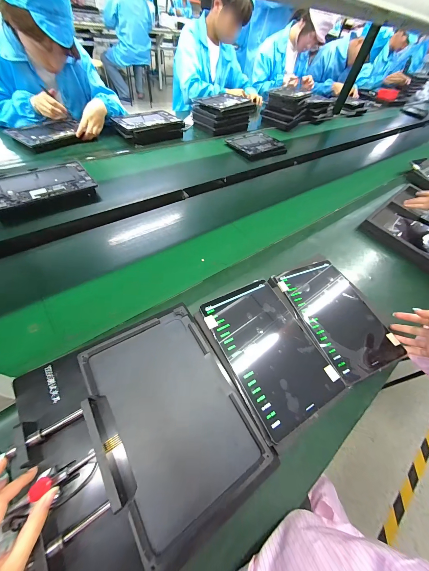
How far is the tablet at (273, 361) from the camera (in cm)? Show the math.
Edge pixels: (232, 292), (309, 418)
Actual span ≈ 27.5 cm
Span in pixels = √((309 - 232)² + (418 - 292)²) = 148 px
Focal length ≈ 210 px
Distance from the camera = focal length · actual span / span in pixels = 210 · 27.5 / 148 = 39.0 cm
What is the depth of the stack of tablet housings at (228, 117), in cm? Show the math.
Edge pixels: (192, 118), (257, 108)
Actual span ≈ 32.2 cm
Span in pixels = √((257 - 192)² + (118 - 108)²) = 66 px
Distance from the camera = focal length · actual span / span in pixels = 210 · 32.2 / 66 = 102.5 cm
